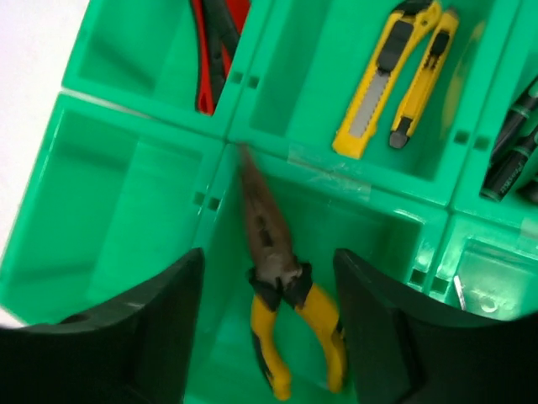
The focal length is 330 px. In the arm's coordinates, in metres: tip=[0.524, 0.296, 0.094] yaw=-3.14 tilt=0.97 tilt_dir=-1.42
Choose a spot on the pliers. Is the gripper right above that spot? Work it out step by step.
Pliers: at (277, 277)
Where the gripper would land: (285, 253)
Error right in the image ≈ -0.005 m
Error up in the image ≈ -0.014 m
Image right, in the arm's axes = (cos(yaw), sin(yaw)) = (cos(-3.14), sin(-3.14)) = (-1.000, -0.002)
Image up, in the arm's axes = (-sin(yaw), cos(yaw)) = (0.002, -1.000)
Move = error right · image right + error up · image up = -0.005 · (-1.000, -0.002) + (-0.014) · (0.002, -1.000) = (0.005, 0.014) m
Goal = tip + move = (0.524, 0.296) + (0.005, 0.014) = (0.529, 0.310) m
Length of the move = √(0.005² + 0.014²) = 0.015 m
Lined up (within 0.02 m)? 0.015 < 0.02, so yes
